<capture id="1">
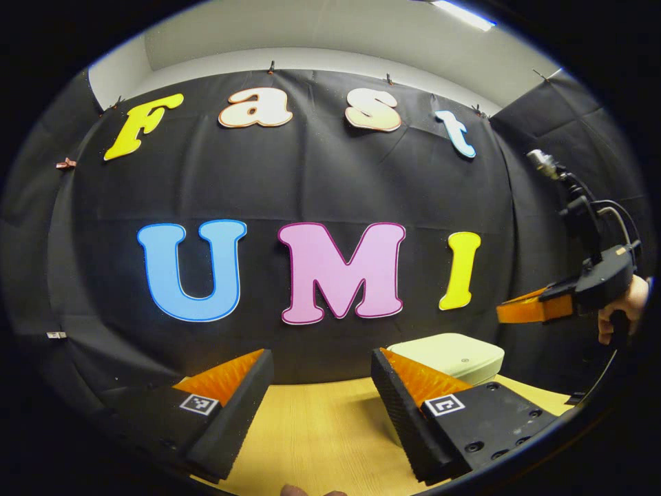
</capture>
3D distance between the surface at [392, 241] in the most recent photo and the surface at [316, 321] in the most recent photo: 33.4 cm
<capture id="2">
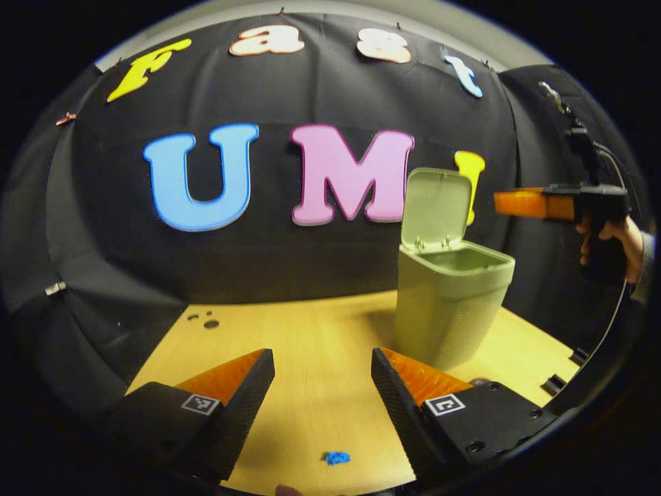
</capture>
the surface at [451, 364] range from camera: 36.4 cm
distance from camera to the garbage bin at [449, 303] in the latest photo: 30.9 cm
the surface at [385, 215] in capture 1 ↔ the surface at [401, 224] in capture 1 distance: 5.5 cm
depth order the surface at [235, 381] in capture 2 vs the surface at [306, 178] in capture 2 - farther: the surface at [306, 178] in capture 2
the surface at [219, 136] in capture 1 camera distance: 54.4 cm
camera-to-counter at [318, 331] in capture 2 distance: 57.4 cm
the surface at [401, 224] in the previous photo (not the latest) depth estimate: 62.2 cm
